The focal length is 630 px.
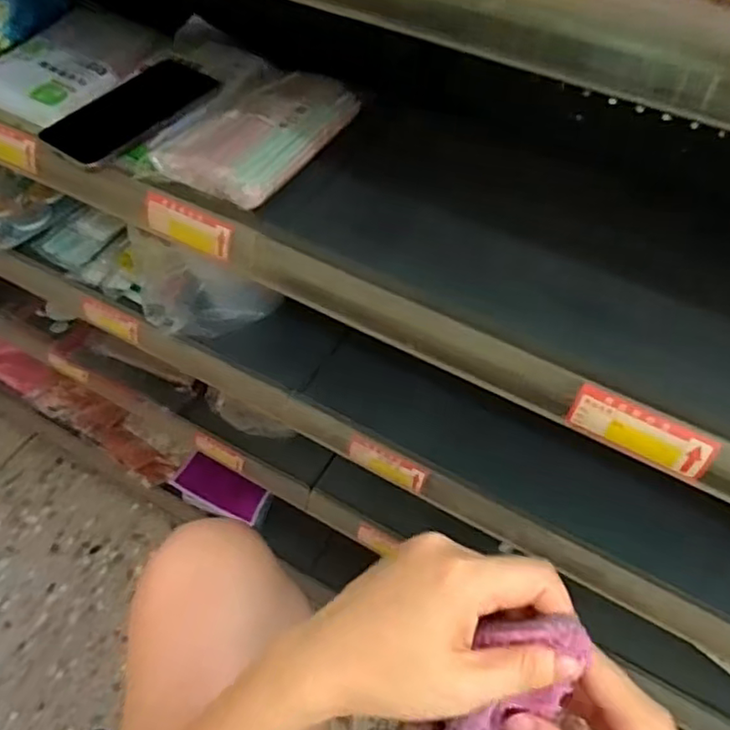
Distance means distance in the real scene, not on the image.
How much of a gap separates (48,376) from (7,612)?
0.49m

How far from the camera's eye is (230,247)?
550mm

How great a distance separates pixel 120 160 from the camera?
1.833 ft

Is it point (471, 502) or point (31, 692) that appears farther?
point (31, 692)

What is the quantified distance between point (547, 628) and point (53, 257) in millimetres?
825

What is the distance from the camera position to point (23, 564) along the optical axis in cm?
134.2

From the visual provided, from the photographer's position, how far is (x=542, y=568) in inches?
11.30

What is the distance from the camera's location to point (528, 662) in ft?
0.92

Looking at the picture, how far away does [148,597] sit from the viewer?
0.45 metres

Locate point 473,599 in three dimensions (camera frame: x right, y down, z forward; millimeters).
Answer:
(47, 102, 275)

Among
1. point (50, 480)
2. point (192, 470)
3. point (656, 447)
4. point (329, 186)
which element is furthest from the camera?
point (50, 480)

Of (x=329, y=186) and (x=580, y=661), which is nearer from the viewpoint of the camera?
(x=580, y=661)

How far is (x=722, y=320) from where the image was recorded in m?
0.50

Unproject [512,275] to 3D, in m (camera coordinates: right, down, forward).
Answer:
(0.125, -0.076, 0.536)

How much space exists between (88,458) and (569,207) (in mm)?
1284

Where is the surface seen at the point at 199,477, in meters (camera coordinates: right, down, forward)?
(-0.304, 0.207, 1.160)

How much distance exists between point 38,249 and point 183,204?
1.420 ft

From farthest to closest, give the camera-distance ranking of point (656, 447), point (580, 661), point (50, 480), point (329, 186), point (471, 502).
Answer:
point (50, 480), point (471, 502), point (329, 186), point (656, 447), point (580, 661)

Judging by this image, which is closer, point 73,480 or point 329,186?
point 329,186

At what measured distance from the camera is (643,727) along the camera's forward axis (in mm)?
311

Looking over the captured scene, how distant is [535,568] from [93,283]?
738 millimetres

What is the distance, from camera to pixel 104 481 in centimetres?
146.0

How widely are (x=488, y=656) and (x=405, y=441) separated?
48.6 centimetres
